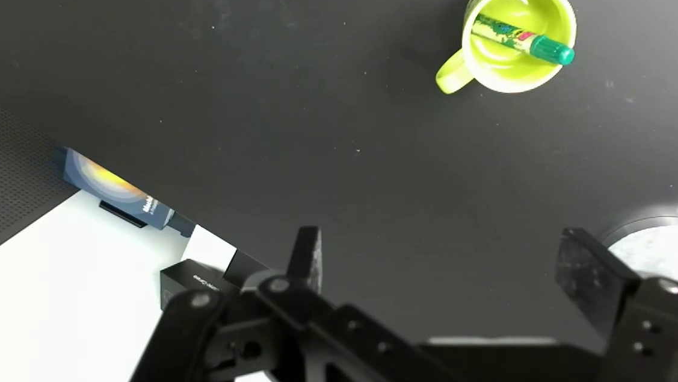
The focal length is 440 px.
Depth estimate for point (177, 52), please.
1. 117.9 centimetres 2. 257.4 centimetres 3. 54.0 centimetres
3

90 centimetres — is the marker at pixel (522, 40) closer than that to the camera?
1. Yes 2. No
1

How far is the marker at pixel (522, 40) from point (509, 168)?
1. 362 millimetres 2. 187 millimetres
2

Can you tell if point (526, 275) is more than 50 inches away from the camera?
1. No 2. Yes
1

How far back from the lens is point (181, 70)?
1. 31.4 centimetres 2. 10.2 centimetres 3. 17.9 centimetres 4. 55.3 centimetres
4

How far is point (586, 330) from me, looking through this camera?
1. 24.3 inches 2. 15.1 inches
1

